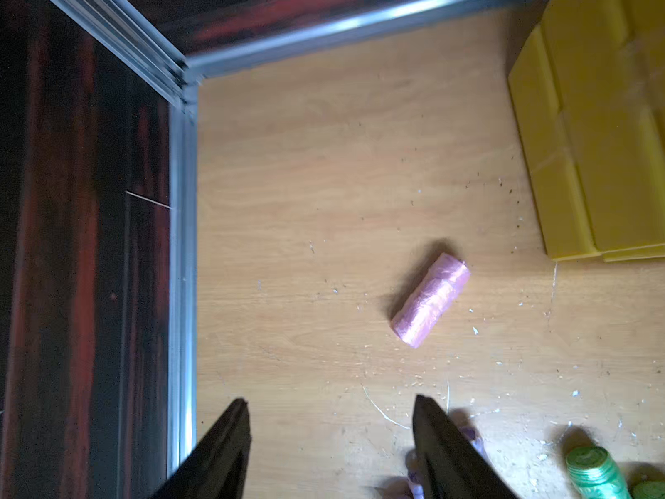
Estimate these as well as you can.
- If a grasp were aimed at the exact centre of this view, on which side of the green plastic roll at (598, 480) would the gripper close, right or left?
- Left.
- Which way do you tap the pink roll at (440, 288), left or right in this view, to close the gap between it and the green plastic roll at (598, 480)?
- Right.
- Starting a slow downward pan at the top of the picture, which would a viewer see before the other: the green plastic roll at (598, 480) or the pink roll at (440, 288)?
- The pink roll.
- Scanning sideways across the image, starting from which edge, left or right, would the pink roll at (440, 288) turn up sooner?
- Right.
